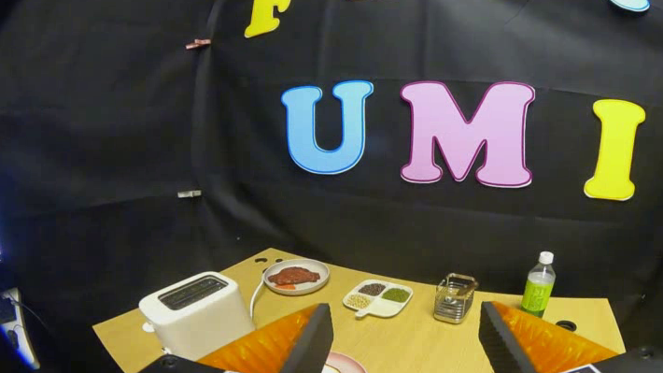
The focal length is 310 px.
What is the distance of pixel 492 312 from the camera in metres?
0.12

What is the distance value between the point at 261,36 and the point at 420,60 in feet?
2.12

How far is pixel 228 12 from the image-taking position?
3.656 feet

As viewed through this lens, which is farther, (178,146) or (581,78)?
(178,146)

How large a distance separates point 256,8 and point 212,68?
0.36 meters

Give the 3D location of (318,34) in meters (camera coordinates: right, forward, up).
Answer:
(-0.070, 0.877, 0.554)

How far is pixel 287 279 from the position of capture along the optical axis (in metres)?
0.86

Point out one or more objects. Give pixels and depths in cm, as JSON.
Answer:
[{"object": "meat plate", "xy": [295, 277], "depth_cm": 87.5}, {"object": "table", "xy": [428, 370], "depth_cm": 44.8}, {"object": "toaster", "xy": [195, 312], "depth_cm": 48.0}]

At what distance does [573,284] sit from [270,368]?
87.7 centimetres

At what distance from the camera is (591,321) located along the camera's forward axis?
1.413ft

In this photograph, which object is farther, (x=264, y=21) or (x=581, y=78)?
(x=264, y=21)

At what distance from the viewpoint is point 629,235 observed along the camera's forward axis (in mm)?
496

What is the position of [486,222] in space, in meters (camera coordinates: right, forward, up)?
(0.397, 0.718, -0.112)

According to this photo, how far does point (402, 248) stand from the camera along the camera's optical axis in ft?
2.86

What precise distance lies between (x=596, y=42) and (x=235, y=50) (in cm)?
124.1

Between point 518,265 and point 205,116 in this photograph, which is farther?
point 205,116

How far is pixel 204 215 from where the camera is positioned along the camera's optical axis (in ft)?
4.33

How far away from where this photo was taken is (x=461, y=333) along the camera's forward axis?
1.767 ft
